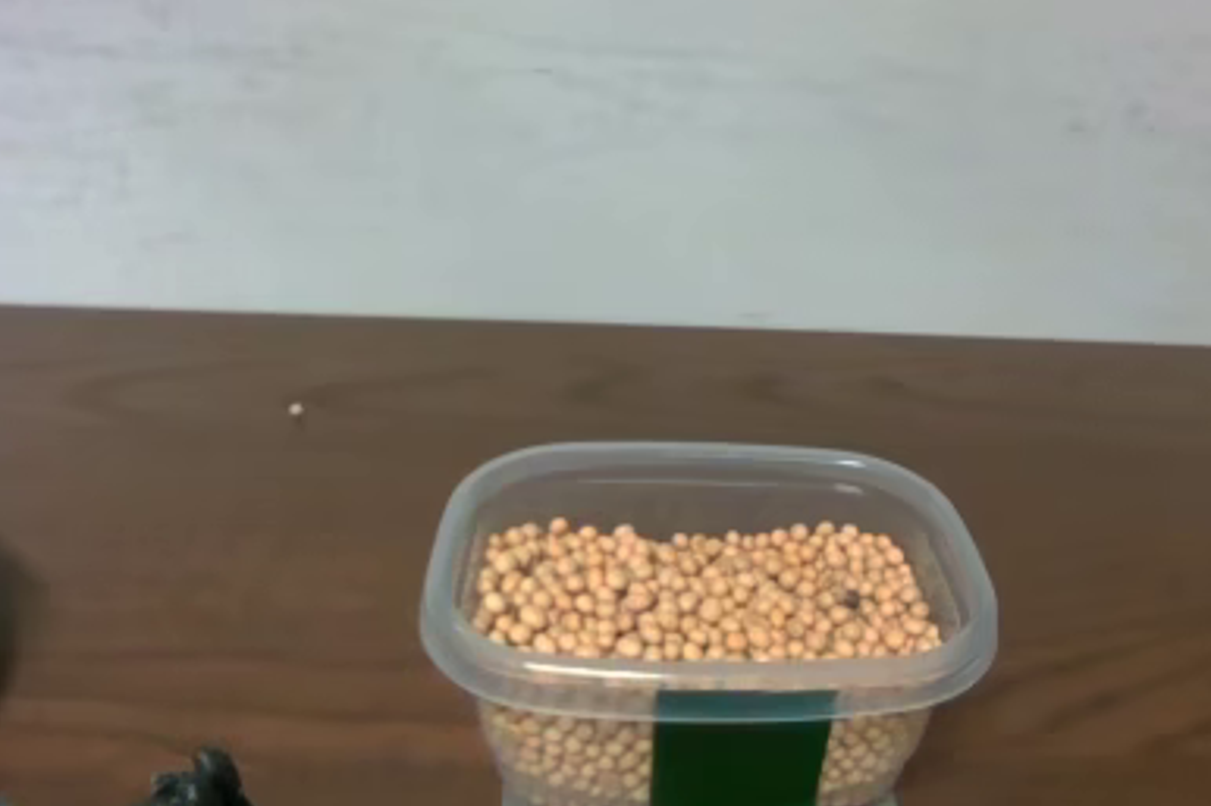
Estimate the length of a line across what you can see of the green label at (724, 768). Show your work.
Physical size ~ 4.4 cm
Endpoints: (654, 768), (820, 768)
Size in the image = 820 - 654 = 166 px
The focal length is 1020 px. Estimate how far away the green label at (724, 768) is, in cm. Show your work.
Depth = focal length * physical size / size in the image = 1020 * 4.4 / 166 = 27.0 cm
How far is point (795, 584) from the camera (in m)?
0.314
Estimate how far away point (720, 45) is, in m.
0.537
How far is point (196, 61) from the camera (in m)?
0.513
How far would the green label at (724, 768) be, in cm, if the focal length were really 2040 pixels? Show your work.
Depth = focal length * physical size / size in the image = 2040 * 4.4 / 166 = 54.1 cm
